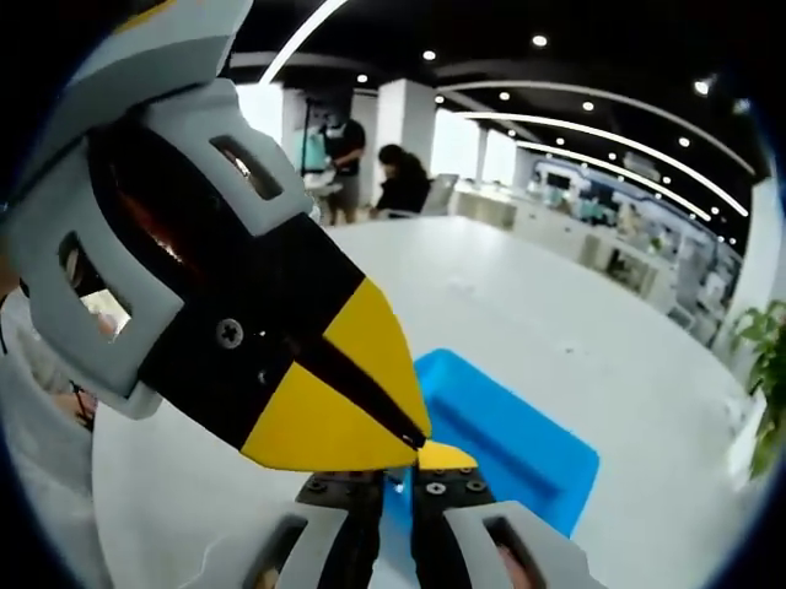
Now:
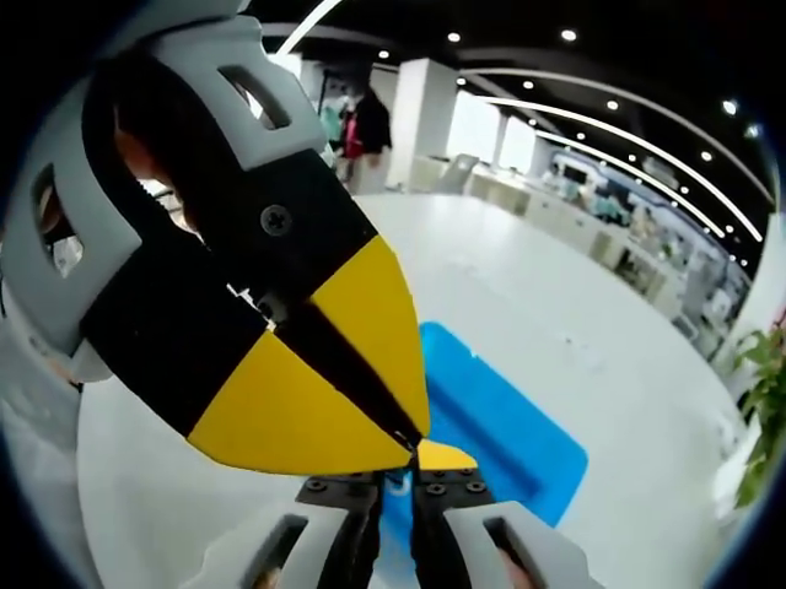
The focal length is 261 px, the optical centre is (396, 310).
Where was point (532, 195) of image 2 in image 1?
[518, 207]
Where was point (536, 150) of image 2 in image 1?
[517, 160]
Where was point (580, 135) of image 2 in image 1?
[559, 140]
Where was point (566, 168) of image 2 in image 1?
[549, 175]
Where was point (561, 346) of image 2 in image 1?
[563, 356]
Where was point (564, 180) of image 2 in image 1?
[547, 188]
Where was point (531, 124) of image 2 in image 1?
[510, 135]
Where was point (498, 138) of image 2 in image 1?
[479, 152]
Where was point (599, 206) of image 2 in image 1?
[584, 209]
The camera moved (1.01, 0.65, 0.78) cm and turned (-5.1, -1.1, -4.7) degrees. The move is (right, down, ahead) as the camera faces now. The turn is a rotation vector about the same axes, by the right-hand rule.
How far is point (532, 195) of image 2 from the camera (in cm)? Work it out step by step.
Same point in image 1: (518, 207)
Lens distortion: too large to triangulate
Depth by eye ≈ 201.0 cm
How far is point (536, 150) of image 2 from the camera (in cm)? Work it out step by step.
Same point in image 1: (517, 160)
Lens distortion: too large to triangulate
Depth by eye ≈ 380.1 cm
